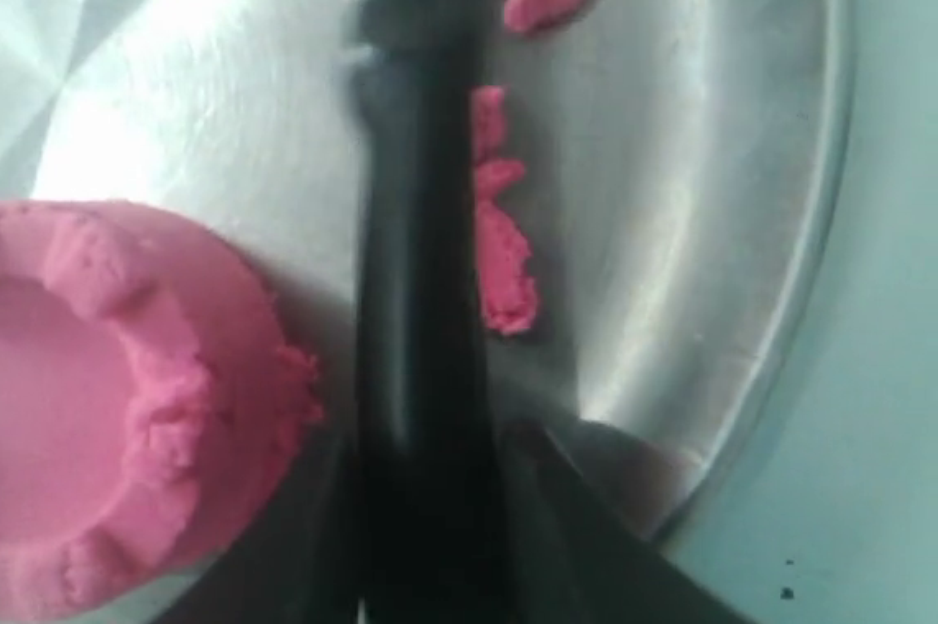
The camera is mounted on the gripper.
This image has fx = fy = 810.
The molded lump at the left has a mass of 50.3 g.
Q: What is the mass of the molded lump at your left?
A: 50.3 g
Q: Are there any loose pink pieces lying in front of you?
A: Yes, there are some loose pink pieces on the shiny metal surface.
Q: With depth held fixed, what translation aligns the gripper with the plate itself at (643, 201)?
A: 1.5 inches right, 1.6 inches up
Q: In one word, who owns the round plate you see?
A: Unknown
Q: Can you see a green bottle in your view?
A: No, there is no green bottle in view.
